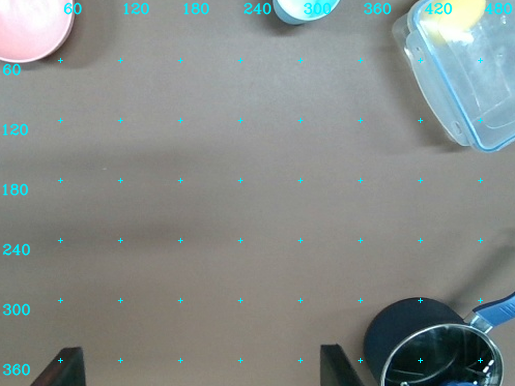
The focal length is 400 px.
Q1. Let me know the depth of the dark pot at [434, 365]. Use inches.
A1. Around 22.3 inches.

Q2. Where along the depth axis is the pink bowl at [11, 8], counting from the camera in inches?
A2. Maybe 18.9 inches.

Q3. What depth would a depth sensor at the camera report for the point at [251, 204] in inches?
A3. It's roughly 22.4 inches from the lens.

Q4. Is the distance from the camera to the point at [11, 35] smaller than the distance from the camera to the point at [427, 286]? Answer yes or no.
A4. yes

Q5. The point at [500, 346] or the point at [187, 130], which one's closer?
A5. The point at [187, 130], I think.

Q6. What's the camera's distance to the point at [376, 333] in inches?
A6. Around 23.7 inches.

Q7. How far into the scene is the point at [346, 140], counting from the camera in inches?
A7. Looks like 22.2 inches.

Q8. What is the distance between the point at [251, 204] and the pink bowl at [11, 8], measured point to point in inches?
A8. It comes to 15.5 inches.

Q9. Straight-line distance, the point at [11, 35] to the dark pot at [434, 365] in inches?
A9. Somewhere around 28.0 inches.

